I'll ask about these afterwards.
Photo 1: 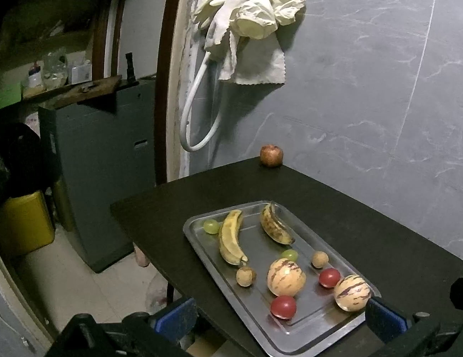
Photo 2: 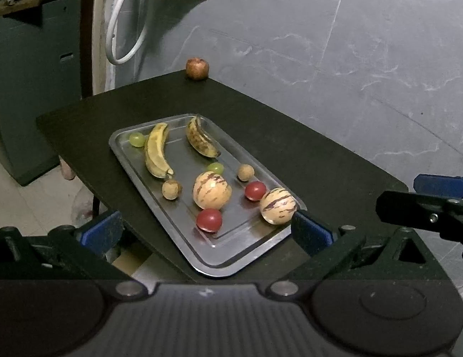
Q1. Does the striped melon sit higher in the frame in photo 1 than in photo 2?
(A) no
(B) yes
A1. A

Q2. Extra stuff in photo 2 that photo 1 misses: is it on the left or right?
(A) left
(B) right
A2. B

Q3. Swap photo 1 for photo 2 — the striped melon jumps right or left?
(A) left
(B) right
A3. A

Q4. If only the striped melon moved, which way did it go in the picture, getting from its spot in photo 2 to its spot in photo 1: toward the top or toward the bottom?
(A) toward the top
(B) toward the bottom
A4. B

